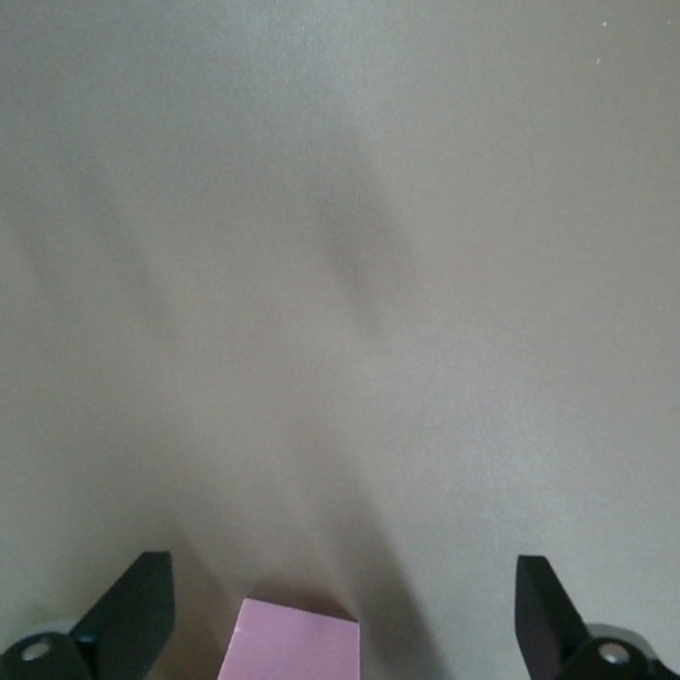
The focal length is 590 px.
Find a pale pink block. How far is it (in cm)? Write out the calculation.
Position in the image: (289, 670)
Edge pixels: (224, 660), (358, 660)
Apparent size = 358 - 224 = 134 px
Actual size ≈ 6.3 cm
Distance from the camera = focal length * actual size / apparent size = 590 * 6.3 / 134 = 27.7 cm
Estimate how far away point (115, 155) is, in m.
0.252
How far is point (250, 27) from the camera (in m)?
0.244
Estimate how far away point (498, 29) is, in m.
0.248
